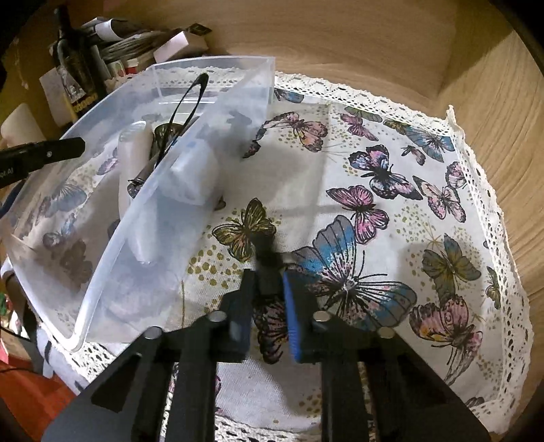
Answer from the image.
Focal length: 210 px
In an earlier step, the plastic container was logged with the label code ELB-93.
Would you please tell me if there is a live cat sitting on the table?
No, there is no cat.

Where along the depth axis is the bin at (143, 204), counting from the camera (centimetres)?
approx. 7.0 cm

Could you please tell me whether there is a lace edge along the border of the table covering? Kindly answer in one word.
Yes

Along the viewing direction, how far away is the cloth at (374, 204) (centimetres)?
approx. 15.9 cm

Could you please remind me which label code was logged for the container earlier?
It was ELB-93.

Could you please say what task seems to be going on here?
The gripper seems to be reaching for a small dark object on the table covering, perhaps to put it in the plastic container.

